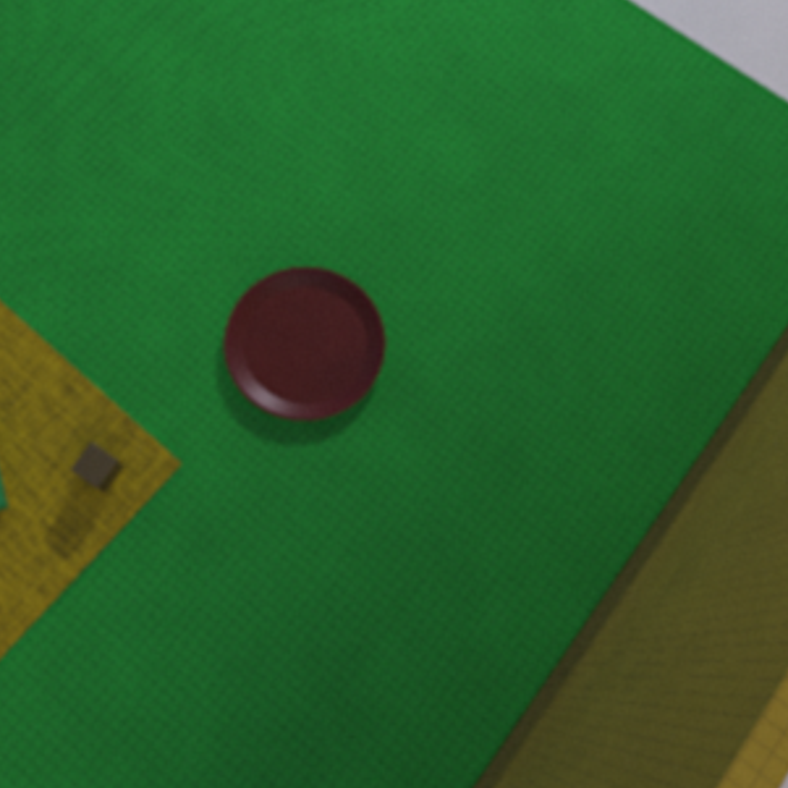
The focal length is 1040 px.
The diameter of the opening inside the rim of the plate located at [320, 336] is 0.13 m.
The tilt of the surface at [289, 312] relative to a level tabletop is 0°.
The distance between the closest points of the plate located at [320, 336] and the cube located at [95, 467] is 0.11 m.
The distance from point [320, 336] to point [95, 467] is 0.21 m.
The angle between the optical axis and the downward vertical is 15°.
